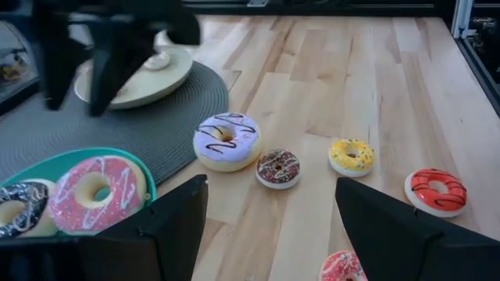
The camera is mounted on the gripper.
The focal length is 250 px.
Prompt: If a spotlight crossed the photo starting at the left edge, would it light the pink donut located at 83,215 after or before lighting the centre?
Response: before

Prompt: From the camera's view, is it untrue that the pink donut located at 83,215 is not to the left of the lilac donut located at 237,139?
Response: yes

